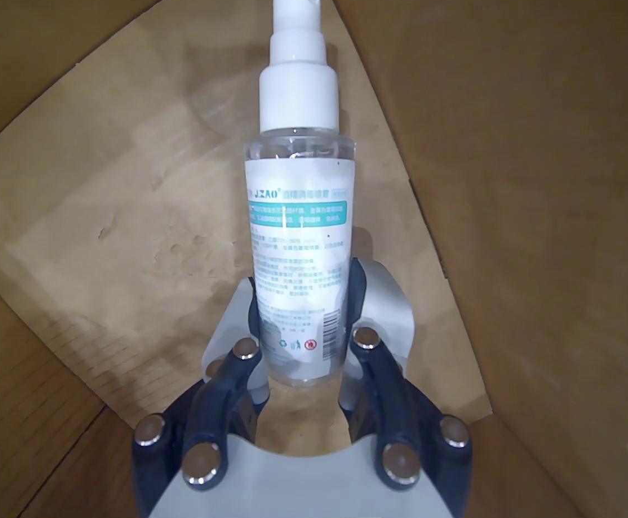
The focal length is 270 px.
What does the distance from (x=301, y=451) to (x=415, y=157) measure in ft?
0.636

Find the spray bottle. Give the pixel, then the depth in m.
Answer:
(299,218), 0.092 m

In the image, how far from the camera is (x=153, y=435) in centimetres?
6.3

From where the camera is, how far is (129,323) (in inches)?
5.57

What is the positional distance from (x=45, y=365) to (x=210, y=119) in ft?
0.521

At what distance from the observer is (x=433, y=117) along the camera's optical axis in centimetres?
8.9

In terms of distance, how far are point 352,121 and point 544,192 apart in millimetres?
83

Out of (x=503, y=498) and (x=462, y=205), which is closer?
(x=462, y=205)

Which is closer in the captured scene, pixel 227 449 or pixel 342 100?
pixel 227 449

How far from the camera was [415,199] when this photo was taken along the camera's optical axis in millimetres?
135

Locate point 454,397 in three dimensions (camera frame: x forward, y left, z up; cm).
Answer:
(17.2, -9.3, -9.3)

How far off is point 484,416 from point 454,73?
8.25 inches

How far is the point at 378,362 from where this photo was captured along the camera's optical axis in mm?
77

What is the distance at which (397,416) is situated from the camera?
63mm

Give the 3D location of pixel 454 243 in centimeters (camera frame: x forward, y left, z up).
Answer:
(12.0, -6.3, 0.6)

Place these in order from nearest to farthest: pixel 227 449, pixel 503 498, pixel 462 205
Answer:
pixel 227 449 < pixel 462 205 < pixel 503 498

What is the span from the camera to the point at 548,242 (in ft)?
0.226

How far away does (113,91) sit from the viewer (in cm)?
11.0
